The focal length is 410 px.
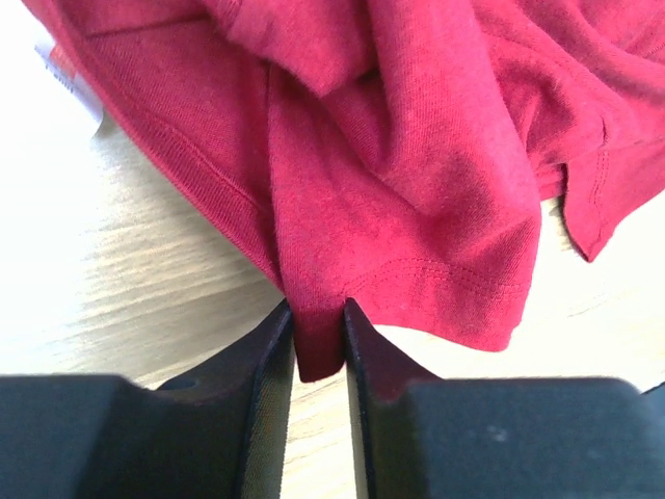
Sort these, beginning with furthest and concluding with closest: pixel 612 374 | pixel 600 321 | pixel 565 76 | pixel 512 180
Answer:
pixel 612 374, pixel 600 321, pixel 565 76, pixel 512 180

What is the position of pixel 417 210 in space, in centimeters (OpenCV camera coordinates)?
(3.0, -1.6, 14.7)

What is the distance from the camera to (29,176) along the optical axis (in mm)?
113

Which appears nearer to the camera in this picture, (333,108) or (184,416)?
(184,416)

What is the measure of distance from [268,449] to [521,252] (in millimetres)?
110

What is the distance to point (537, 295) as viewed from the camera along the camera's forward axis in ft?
0.742

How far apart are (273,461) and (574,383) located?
76 millimetres

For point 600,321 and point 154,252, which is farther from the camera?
point 600,321

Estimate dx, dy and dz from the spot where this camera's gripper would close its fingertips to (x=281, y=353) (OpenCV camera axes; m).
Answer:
(-0.007, 0.006, -0.047)

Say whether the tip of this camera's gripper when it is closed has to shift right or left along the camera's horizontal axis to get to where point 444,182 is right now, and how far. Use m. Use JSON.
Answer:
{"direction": "right", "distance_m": 0.038}

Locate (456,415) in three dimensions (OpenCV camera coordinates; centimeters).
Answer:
(0.9, 1.2, 3.1)

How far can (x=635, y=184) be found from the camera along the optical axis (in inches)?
8.53

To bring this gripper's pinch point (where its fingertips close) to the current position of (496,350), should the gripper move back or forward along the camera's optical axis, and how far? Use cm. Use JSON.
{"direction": "forward", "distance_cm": 3.5}

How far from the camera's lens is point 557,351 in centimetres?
25.5

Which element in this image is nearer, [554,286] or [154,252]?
[154,252]

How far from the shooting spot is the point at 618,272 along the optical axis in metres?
0.252

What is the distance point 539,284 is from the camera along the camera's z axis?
0.223 meters

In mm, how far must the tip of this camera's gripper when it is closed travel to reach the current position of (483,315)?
71

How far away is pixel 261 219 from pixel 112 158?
0.047 metres

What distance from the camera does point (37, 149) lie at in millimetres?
112

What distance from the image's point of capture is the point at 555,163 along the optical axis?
0.541 feet

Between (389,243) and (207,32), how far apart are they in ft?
0.302

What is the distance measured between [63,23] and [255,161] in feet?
0.185

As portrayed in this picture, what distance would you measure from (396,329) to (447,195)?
0.083 meters

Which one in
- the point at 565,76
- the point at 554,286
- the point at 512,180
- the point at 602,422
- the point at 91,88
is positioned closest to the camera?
the point at 602,422

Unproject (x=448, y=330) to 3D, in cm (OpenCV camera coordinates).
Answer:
(5.1, 3.4, 18.3)

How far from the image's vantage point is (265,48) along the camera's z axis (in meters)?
0.095
